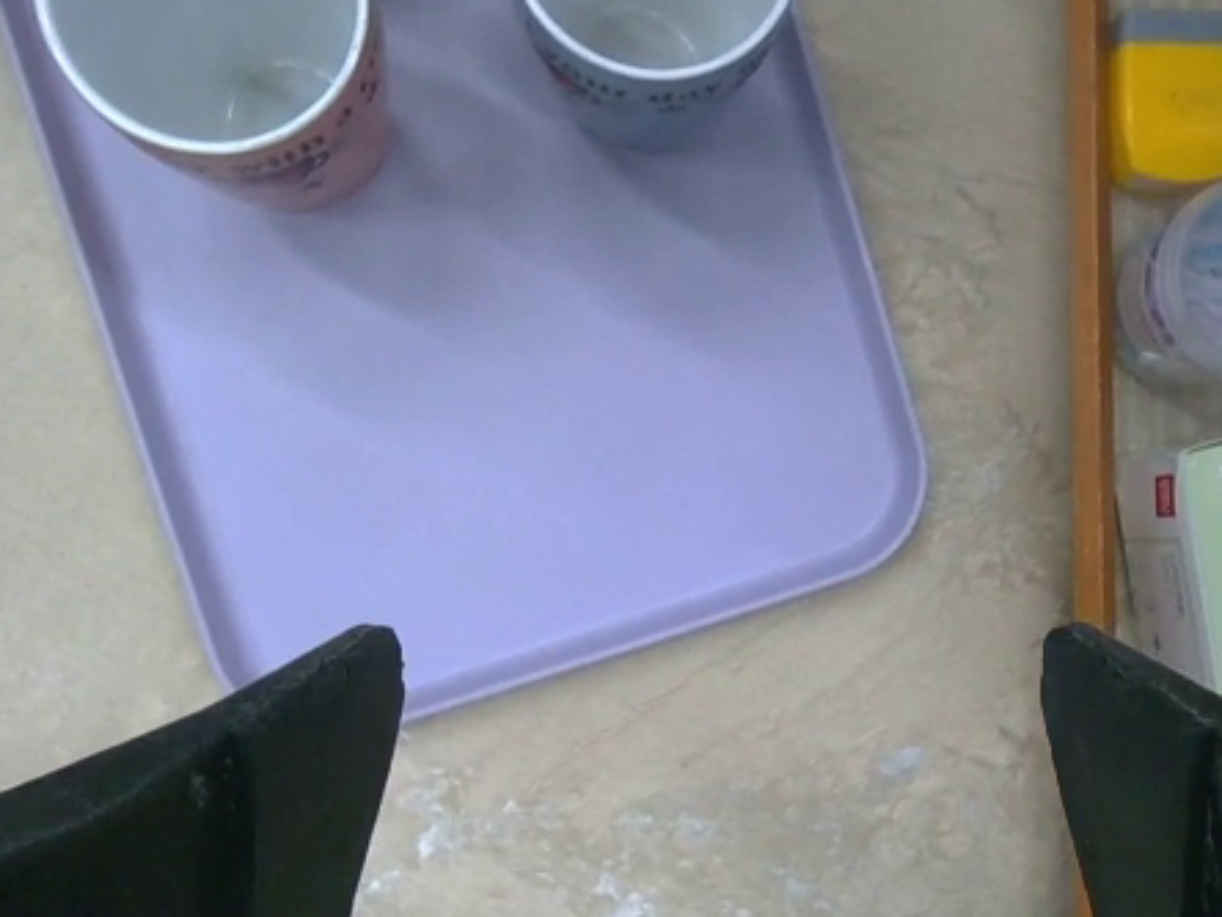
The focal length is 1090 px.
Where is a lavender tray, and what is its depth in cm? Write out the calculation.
Pixel: (549, 406)
Endpoints: (100, 314), (812, 82)
Span in pixels = sqrt((812 - 100)**2 + (314 - 82)**2) = 749 px
Real span ~ 22.2 cm
Depth = focal length * real span / span in pixels = 1090 * 22.2 / 749 = 32.3 cm
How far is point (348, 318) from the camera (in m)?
0.32
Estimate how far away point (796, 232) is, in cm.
34.1
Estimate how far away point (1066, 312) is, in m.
0.36
